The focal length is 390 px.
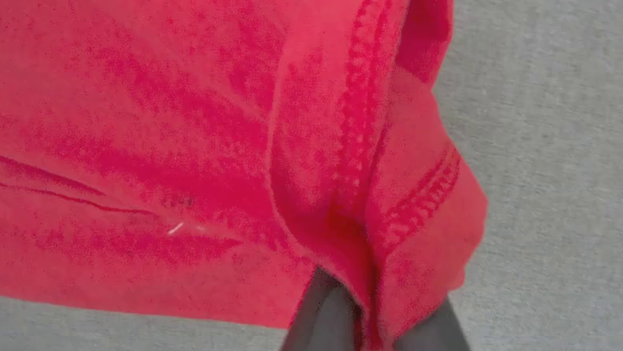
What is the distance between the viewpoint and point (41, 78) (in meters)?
0.16

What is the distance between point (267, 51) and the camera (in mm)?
144

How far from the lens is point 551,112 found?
0.498 ft

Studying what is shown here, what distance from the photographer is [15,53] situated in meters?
0.16

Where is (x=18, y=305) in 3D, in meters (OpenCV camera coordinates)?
(-0.124, 0.056, 0.186)

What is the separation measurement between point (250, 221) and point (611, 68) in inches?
6.57

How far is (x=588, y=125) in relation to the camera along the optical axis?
6.00 inches

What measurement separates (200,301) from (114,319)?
0.04 metres

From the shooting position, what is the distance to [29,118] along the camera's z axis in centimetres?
15.9

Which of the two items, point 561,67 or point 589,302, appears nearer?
point 561,67

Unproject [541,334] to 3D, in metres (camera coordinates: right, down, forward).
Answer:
(0.113, 0.079, 0.179)

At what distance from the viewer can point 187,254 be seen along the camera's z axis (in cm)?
16.5

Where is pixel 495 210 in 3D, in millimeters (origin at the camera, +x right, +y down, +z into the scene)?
(81, 16, 162)

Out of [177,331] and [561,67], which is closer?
[561,67]

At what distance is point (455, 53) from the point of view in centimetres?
14.9

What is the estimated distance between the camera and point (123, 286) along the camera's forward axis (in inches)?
6.74

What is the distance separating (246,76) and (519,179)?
0.12m

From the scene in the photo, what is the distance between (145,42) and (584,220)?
0.659 feet

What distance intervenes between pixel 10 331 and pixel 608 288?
278 mm

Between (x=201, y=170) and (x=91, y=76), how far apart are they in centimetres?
5.3
